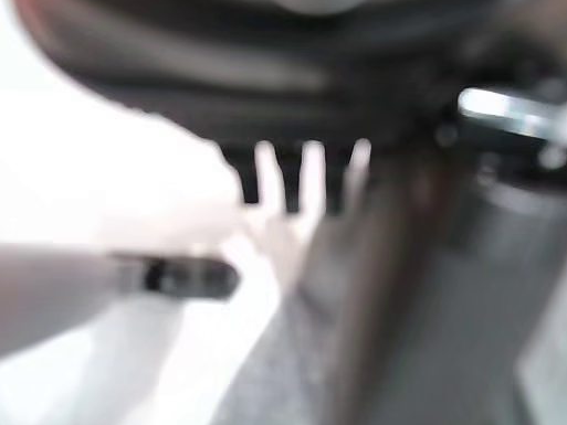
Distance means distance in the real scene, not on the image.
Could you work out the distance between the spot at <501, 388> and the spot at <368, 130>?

54 millimetres.

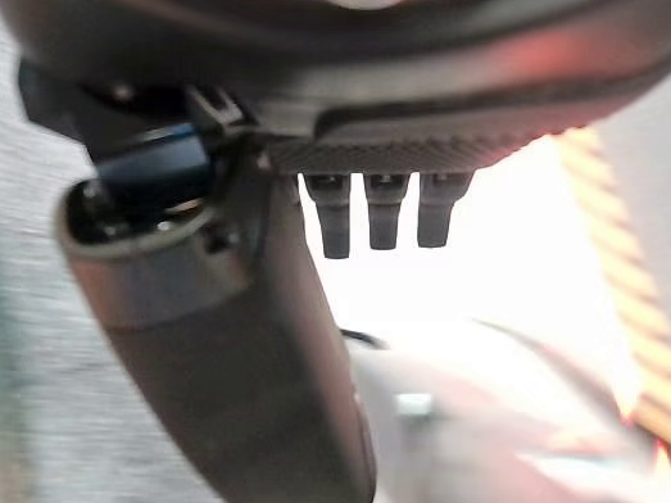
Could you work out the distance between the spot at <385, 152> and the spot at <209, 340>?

41 millimetres.

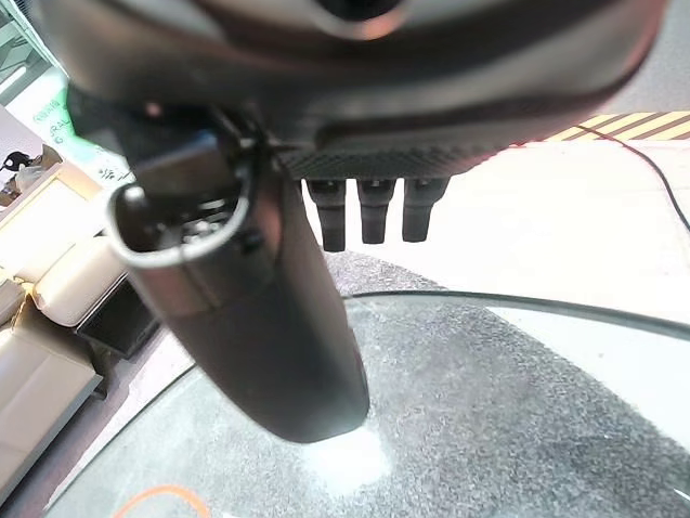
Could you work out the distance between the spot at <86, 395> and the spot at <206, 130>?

1260 millimetres.

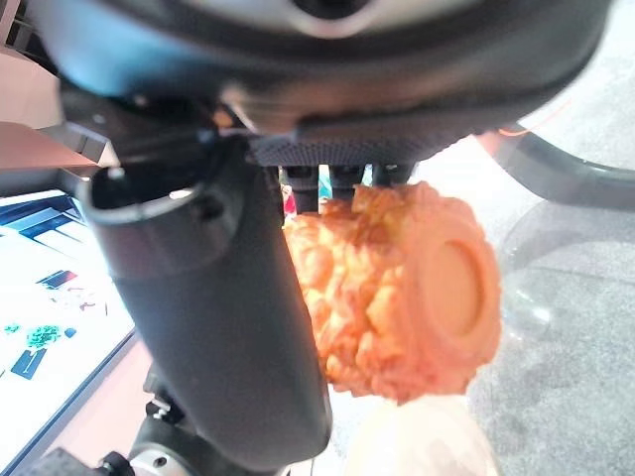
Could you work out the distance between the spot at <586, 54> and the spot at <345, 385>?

91 millimetres.

